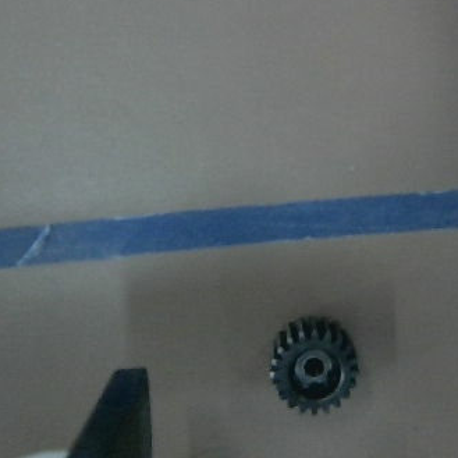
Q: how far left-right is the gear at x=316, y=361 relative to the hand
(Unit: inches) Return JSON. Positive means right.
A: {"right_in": -0.2}
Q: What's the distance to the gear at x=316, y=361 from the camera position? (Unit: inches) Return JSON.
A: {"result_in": 6.5}
